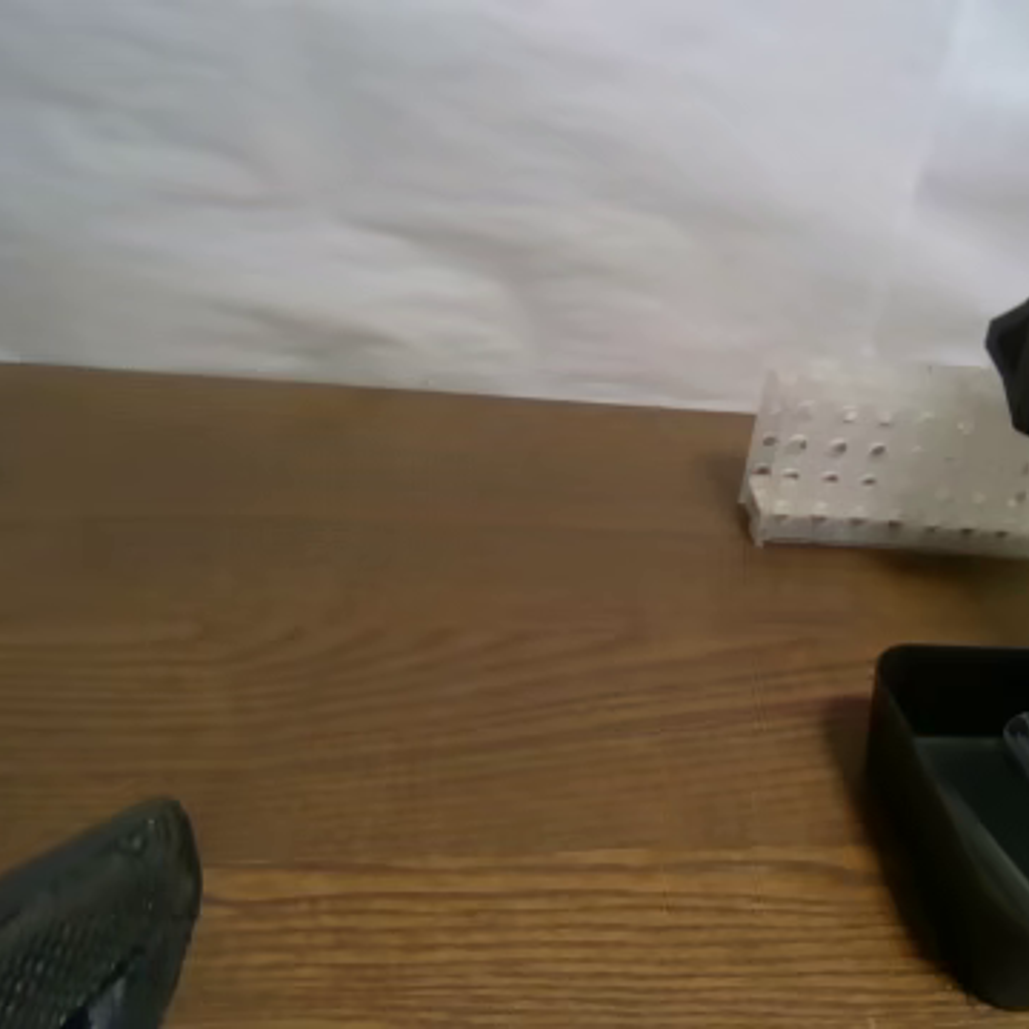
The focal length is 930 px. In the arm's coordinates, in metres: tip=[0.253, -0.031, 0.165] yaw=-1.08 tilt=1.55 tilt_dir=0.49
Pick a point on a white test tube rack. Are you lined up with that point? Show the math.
White test tube rack: pixel (904, 473)
Spot straight below the gripper: below the picture
Error right in the picture ≈ 0.133 m
Error up in the picture ≈ 0.386 m
Picture right, in the arm's axes = (cos(yaw), sin(yaw)) = (cos(-1.08), sin(-1.08)) = (0.471, -0.882)
Picture up, in the arm's axes = (-sin(yaw), cos(yaw)) = (0.882, 0.471)
Move = error right · picture right + error up · picture up = 0.133 · (0.471, -0.882) + 0.386 · (0.882, 0.471) = (0.403, 0.064) m
Target = tip + move = (0.253, -0.031) + (0.403, 0.064) = (0.656, 0.033) m
Distance to move = √(0.403² + 0.064²) = 0.408 m
Lined up (within 0.02 m)? 0.408 ≥ 0.02, so no
